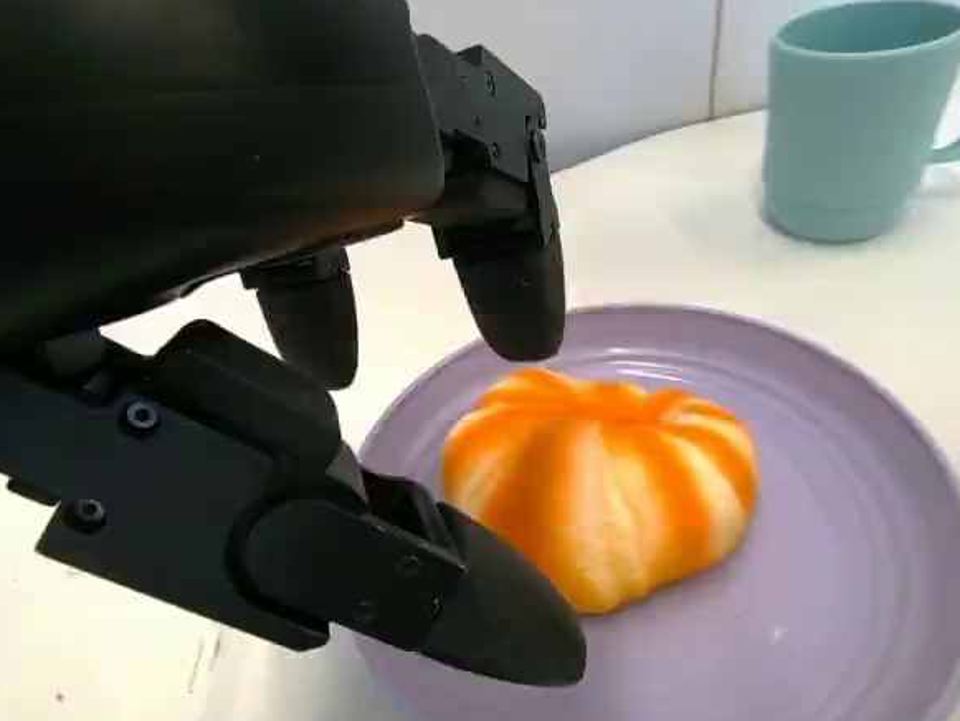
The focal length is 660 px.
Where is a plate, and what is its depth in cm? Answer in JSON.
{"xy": [841, 634], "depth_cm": 19.2}
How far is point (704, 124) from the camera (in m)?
0.464
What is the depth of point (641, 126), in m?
0.467
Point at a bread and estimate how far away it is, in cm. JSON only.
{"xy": [610, 485], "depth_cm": 19.5}
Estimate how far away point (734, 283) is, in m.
0.333
